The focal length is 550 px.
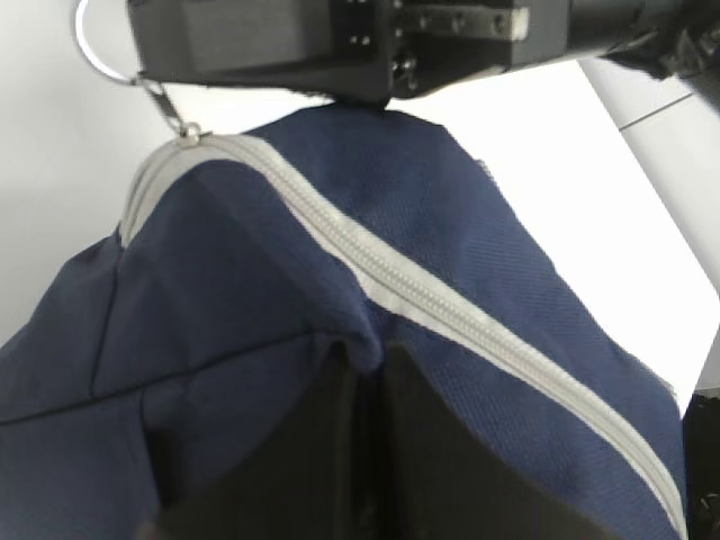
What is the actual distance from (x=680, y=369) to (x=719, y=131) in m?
0.287

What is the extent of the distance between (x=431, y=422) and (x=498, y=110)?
1.726ft

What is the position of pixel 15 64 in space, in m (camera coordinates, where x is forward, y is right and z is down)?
(0.315, -0.195, -0.106)

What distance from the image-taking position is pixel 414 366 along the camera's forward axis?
10.5 cm

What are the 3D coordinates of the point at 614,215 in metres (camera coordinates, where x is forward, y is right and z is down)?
(0.624, 0.285, -0.041)

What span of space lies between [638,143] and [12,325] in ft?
2.323

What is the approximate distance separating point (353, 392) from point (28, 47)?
0.329m

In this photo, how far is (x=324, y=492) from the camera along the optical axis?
6.4 cm

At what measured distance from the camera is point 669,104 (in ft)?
2.213

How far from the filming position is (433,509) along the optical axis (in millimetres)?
61

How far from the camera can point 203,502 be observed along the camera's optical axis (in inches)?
2.39

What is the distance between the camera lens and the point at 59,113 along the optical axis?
1.051 ft

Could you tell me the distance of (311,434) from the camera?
0.080m

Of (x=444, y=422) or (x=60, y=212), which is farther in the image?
(x=60, y=212)

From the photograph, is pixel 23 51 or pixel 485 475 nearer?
pixel 485 475

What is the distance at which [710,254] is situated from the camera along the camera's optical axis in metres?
0.729

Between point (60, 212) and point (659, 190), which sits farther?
point (659, 190)

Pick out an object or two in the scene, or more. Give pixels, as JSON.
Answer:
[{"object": "thin metal pull ring", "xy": [96, 51]}]
